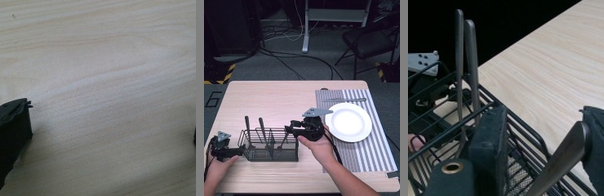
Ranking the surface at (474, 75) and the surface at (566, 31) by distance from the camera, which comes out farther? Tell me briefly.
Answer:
Farther: the surface at (566, 31)
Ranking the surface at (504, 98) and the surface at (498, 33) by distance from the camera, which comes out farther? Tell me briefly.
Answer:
Farther: the surface at (498, 33)
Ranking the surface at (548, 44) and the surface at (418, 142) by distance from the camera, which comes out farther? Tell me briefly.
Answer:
Farther: the surface at (548, 44)
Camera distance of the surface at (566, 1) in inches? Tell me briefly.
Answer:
That's 57.1 inches.
